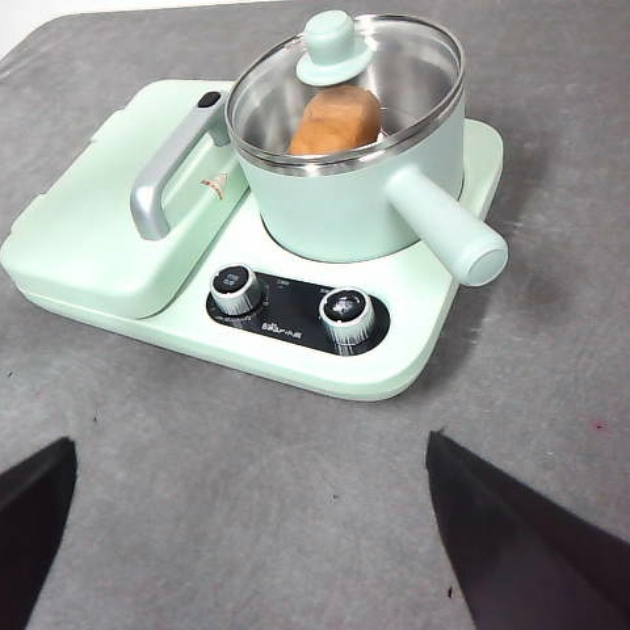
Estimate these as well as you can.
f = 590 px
Query: Relative to the gripper in the camera image, which side does the lid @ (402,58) occupy, left or right?
Result: right
Query: In the camera image, with column numbers increasing leftward, does the lid have a smaller or larger column number than the gripper?
Result: smaller
